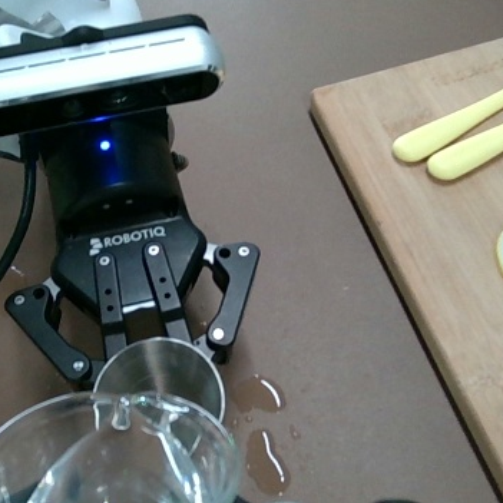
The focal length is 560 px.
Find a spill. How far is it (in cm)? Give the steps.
Position in the image: (265, 469)
Endpoints: (251, 435), (278, 495)
Span in pixels = √((278 − 251)² + (495 − 435)²) = 66 px
True span ≈ 3.4 cm
Depth = focal length × true span / span in pixels = 560 × 3.4 / 66 = 28.8 cm
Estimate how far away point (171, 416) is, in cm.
14.1
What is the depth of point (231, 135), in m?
0.428
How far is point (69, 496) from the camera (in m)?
0.128
